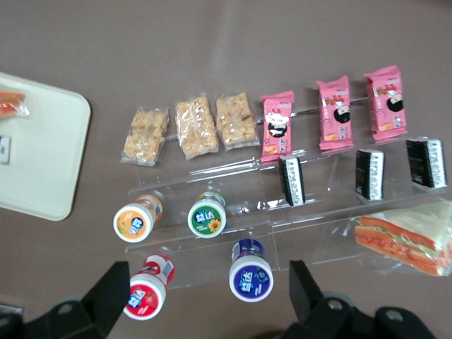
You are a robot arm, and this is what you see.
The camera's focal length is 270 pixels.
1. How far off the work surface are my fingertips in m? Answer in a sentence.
To bring its tips level with the work surface, the hand must descend 0.402 m.
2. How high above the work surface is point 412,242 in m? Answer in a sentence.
Measured up from the work surface, point 412,242 is at 0.229 m.
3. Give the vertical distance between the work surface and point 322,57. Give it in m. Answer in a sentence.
Measured up from the work surface, point 322,57 is at 0.000 m.
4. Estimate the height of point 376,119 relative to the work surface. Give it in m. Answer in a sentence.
Relative to the work surface, the height of point 376,119 is 0.061 m.
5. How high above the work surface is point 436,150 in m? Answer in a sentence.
Relative to the work surface, the height of point 436,150 is 0.142 m.
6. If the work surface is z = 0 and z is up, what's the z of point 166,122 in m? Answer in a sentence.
Measured up from the work surface, point 166,122 is at 0.016 m.
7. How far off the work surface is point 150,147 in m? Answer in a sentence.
Point 150,147 is 0.053 m above the work surface.
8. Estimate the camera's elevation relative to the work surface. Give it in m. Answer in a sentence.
The camera is 0.550 m above the work surface.
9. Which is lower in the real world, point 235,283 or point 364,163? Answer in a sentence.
The one that's lower is point 364,163.
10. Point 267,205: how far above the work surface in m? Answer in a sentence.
Point 267,205 is 0.000 m above the work surface.
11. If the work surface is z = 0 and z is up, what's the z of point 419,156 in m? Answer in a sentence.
Measured up from the work surface, point 419,156 is at 0.124 m.
